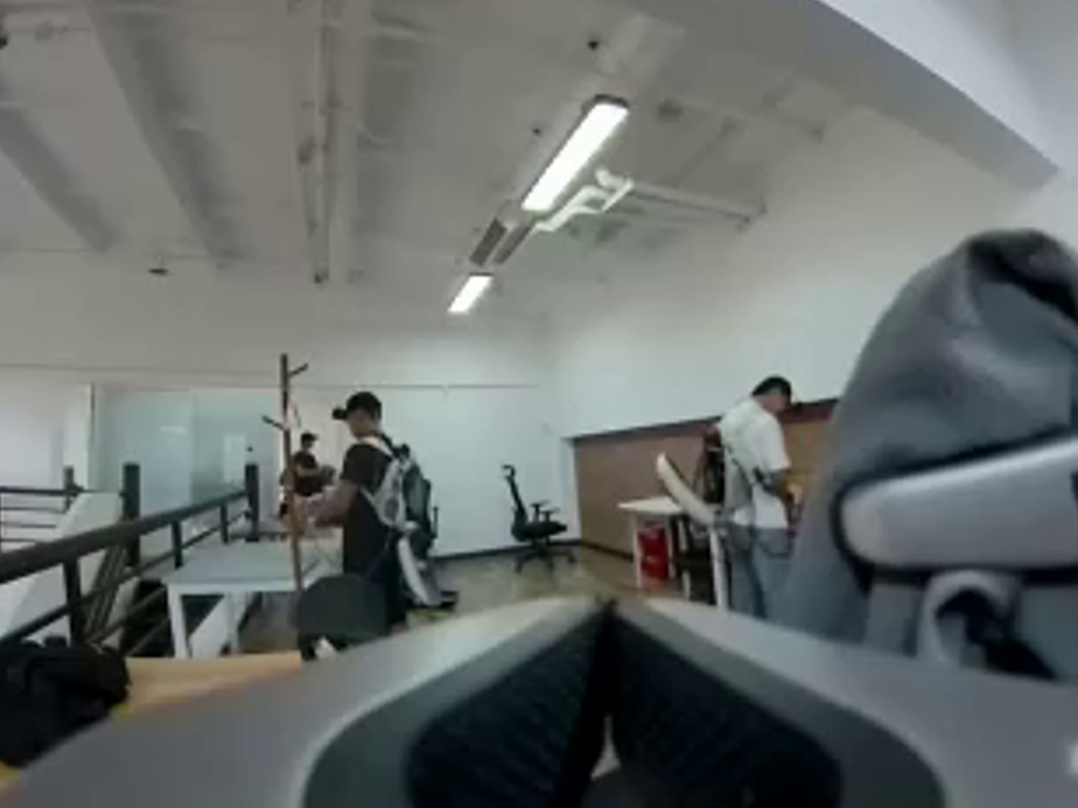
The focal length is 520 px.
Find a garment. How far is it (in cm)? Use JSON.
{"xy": [747, 428], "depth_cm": 259.6}
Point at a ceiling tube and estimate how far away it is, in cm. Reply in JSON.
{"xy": [607, 113], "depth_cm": 251.7}
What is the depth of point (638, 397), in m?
5.04
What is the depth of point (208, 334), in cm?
550.4
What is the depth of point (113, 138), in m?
3.06
